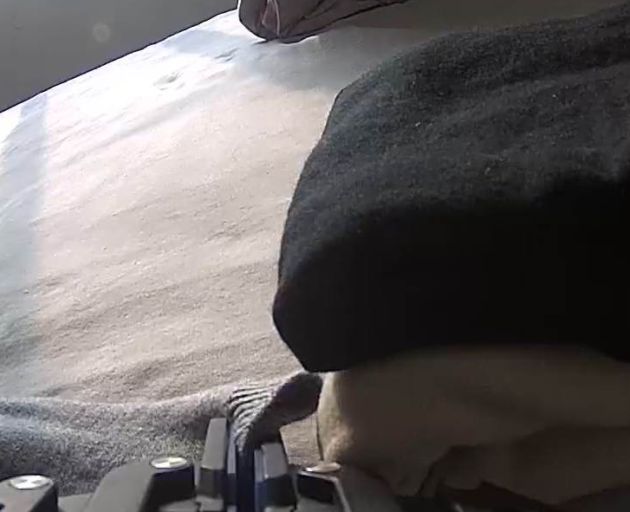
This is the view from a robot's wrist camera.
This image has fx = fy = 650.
* **point column 498, row 326/point column 330, row 506 closer to camera:** point column 330, row 506
* **point column 600, row 462/point column 122, row 24 farther from lens:** point column 122, row 24
* **point column 517, row 197 camera distance (cm):** 12.0
* **point column 70, row 19-point column 548, row 74 closer to camera:** point column 548, row 74
* **point column 517, row 197–point column 122, row 24 distance (cm):** 235.0
* **d(point column 600, row 462, point column 70, row 19) (cm):** 242.6
